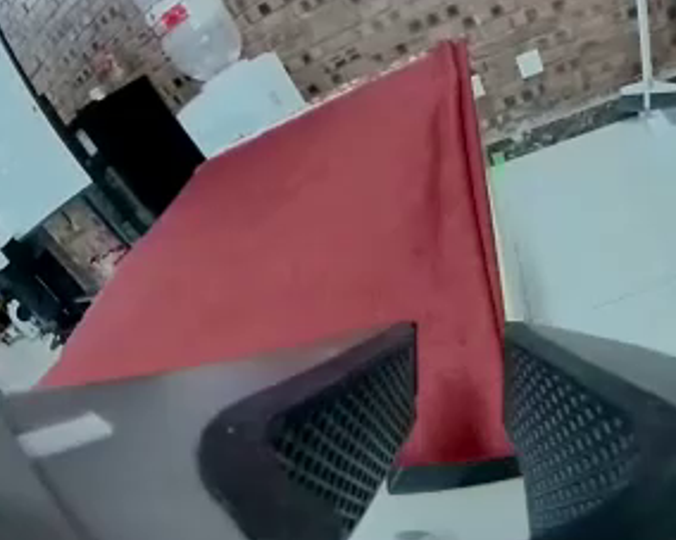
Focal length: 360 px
**What's the range from the camera to the point at [313, 41]? (in centimetres)**
119.6 cm.

**What's the range from the camera to the point at [598, 281]? (in centimetres)**
85.3 cm.

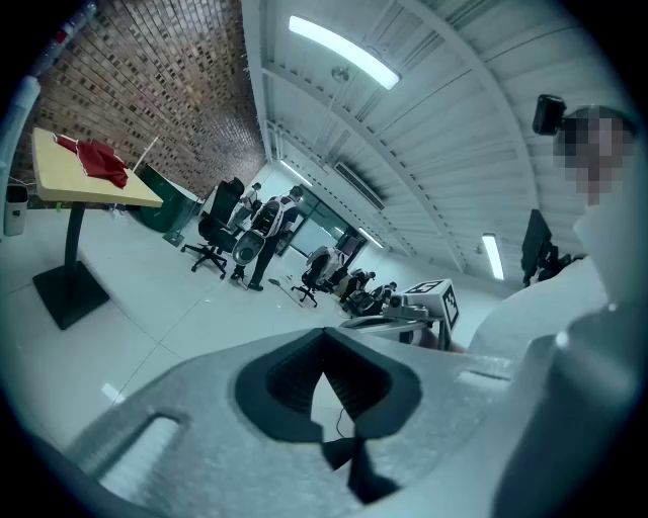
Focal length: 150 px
**What's the range from the camera to the point at [271, 327]? (in centimetres)**
160.0 cm.

**What's the range from the camera to the point at [331, 145]? (in centimetres)**
280.3 cm.

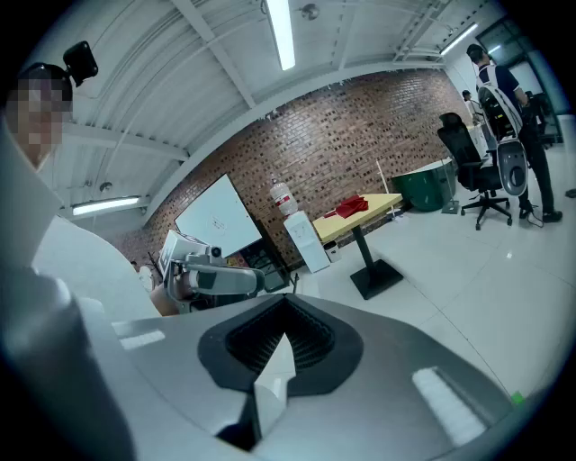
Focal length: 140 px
**What's the range from the camera to the point at [215, 213]? (in centimetres)**
159.7 cm.

**What's the range from the camera to the point at [193, 141]? (in centimetres)**
196.9 cm.

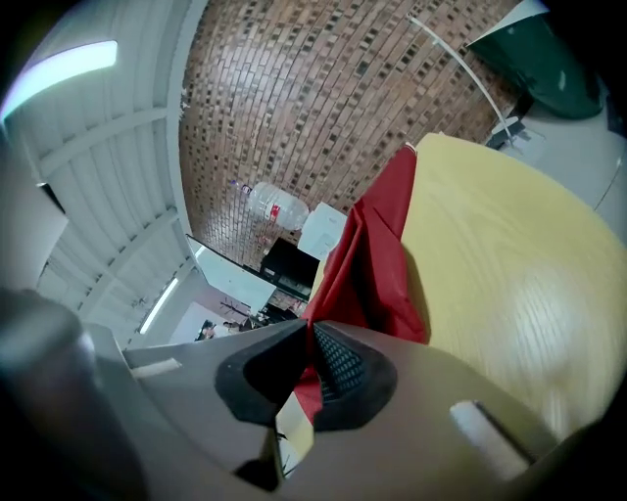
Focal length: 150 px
**What's the range from the camera to the point at [264, 199]? (in centimetres)**
96.3 cm.

**What's the range from the camera to the point at [192, 228]? (in centimetres)**
200.2 cm.

